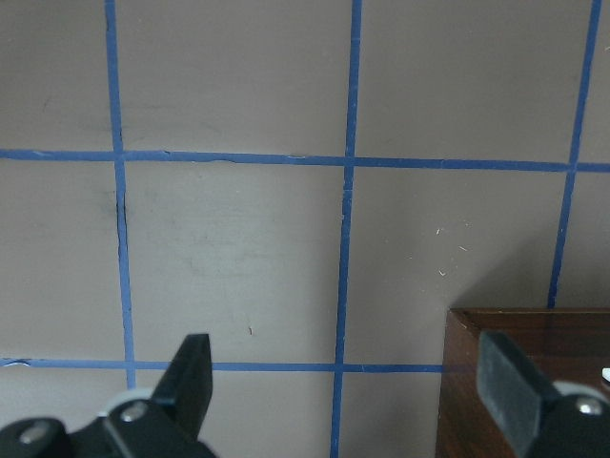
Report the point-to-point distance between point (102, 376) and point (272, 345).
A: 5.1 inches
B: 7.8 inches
B: 7.8 inches
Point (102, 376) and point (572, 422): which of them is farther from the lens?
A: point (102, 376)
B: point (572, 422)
A: point (102, 376)
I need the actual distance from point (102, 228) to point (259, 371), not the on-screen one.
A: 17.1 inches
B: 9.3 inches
B: 9.3 inches
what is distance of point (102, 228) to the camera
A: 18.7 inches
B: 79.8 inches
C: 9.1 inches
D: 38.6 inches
A: 18.7 inches
